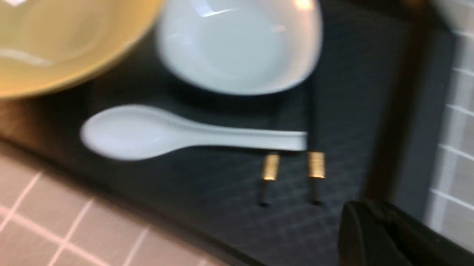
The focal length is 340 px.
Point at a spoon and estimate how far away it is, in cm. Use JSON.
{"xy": [166, 134], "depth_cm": 26.8}
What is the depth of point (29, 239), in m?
0.24
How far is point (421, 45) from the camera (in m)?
0.28
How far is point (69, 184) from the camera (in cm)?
25.8
